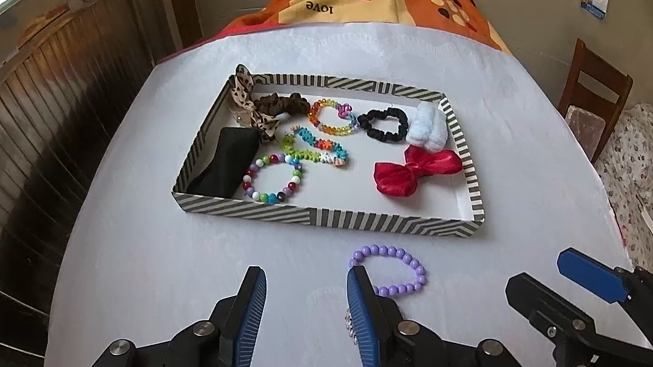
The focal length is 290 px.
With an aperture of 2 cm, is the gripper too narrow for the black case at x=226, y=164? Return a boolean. true
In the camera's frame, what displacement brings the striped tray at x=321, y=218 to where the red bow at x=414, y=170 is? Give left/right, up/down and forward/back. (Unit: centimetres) 10.8 cm to the right / 5.1 cm up / 3.2 cm forward
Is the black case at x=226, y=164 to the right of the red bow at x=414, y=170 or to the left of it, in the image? left
